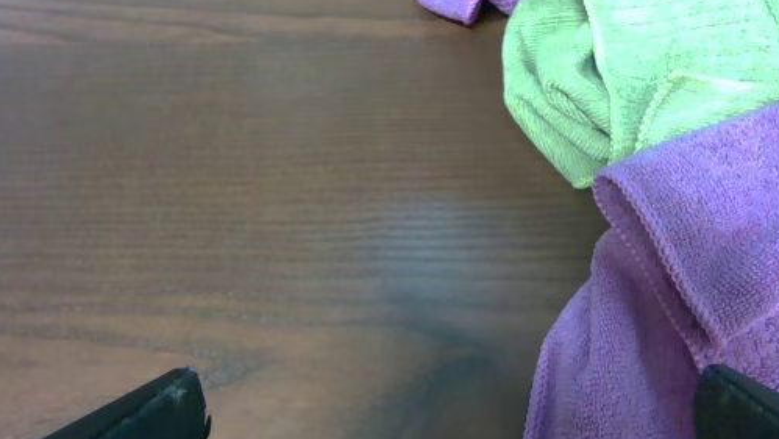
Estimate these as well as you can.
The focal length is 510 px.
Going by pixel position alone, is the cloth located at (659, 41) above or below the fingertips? above
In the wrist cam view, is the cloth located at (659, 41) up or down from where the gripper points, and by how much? 0.052 metres up
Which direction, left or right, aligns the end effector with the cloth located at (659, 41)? right
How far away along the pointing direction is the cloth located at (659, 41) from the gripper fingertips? 0.155 metres
